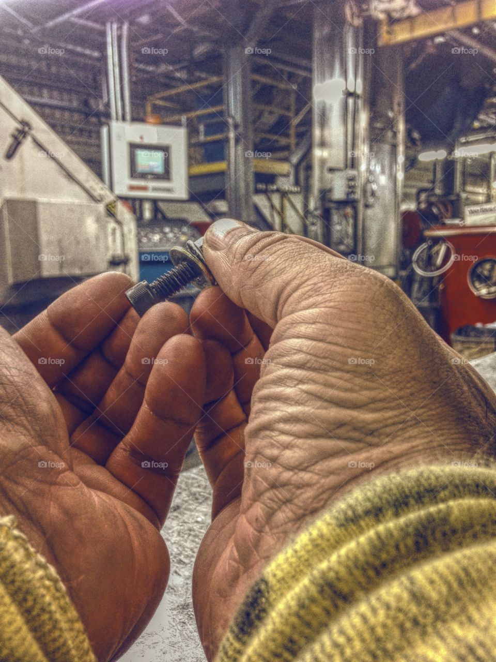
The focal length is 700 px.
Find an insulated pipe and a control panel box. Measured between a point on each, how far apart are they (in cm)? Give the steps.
Insulated pipe: at (125, 71), depth: about 451.2 cm
Control panel box: at (148, 160), depth: about 441.4 cm
Difference across the image: about 61.4 cm
Depth difference = 451.2 - 441.4 = 9.8 cm
Distance = sqrt(difference across the image^2 + depth difference^2) = sqrt(61.4^2 + 9.8^2) = 62.2 cm
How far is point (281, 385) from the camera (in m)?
1.737
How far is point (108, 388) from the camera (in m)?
2.045
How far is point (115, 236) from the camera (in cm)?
368.4
